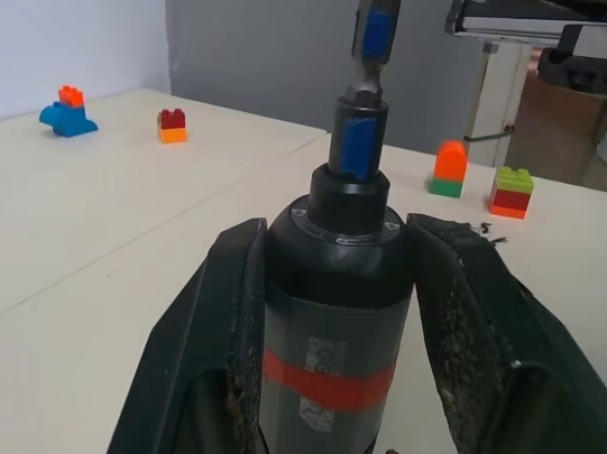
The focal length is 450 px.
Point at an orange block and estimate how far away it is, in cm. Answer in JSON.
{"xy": [451, 161], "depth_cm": 46.7}
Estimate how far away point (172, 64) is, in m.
0.953
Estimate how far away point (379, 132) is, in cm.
8.6
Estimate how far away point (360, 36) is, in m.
0.081
